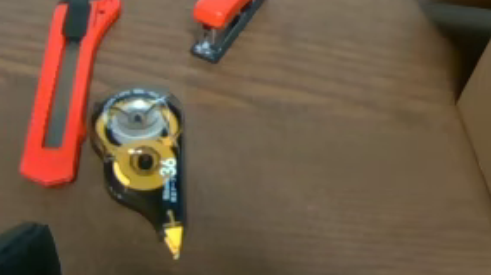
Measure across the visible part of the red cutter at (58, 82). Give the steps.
Physical span: about 2.8 cm
Edges: (39, 77), (88, 91)
Span in pixels = sqrt((88 - 39)^2 + (91 - 77)^2) = 51 px
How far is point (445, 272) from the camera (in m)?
0.27
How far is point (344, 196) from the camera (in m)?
0.29
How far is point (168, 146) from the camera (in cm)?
28.2
